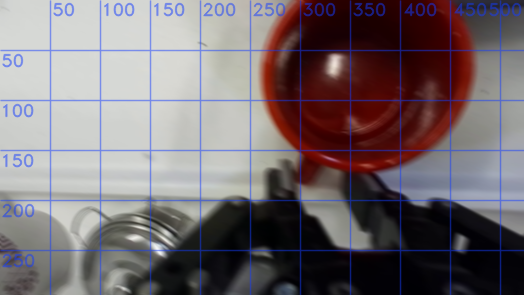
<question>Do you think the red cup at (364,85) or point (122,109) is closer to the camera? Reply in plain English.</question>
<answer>It's the red cup at (364,85).</answer>
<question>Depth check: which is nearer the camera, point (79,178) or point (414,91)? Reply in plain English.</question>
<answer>point (414,91)</answer>
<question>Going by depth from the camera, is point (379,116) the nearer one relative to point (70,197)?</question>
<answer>Yep</answer>
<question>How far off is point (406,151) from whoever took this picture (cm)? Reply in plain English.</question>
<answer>The depth is 14.5 centimetres.</answer>
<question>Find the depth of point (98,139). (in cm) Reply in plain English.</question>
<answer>Estimated at 26.6 centimetres.</answer>
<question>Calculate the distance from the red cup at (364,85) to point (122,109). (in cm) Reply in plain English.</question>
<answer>Looks like 19.7 centimetres.</answer>
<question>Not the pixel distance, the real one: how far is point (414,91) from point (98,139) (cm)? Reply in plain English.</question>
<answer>They're about 25.2 centimetres apart.</answer>
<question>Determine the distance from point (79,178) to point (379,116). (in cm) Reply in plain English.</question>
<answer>Around 24.7 centimetres.</answer>
